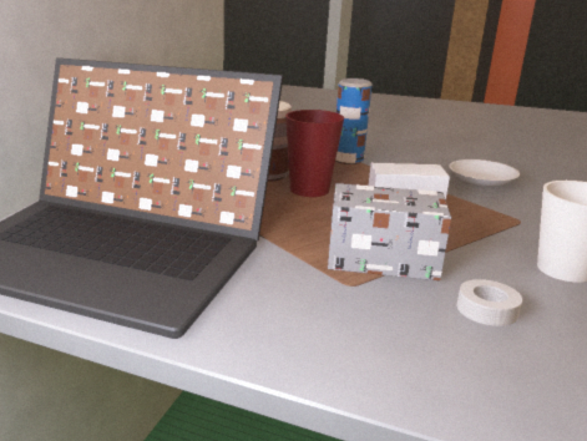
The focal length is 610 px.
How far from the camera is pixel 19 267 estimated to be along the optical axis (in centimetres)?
63.1

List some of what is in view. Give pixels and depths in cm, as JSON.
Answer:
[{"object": "box", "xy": [389, 231], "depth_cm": 66.9}, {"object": "bowl", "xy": [484, 172], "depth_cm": 102.7}, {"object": "laptop", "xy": [135, 196], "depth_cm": 77.0}, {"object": "cup", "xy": [577, 227], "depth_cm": 67.7}]

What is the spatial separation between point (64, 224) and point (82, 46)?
49.2 centimetres

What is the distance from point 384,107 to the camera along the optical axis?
1448 mm

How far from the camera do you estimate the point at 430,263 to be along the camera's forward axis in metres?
0.679

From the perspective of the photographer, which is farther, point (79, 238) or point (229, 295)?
point (79, 238)

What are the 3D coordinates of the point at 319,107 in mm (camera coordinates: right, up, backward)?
(58, 259, -1426)

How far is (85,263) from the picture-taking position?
2.129ft

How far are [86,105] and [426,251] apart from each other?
0.467 metres

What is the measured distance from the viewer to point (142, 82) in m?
0.765

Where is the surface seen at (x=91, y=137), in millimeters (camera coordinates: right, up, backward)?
(-266, 110, -785)

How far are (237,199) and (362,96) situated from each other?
1.174 feet

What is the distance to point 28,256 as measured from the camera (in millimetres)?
656

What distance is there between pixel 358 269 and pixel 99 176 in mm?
357

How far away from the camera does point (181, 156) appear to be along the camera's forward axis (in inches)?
29.66

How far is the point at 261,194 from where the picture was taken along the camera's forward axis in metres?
0.730
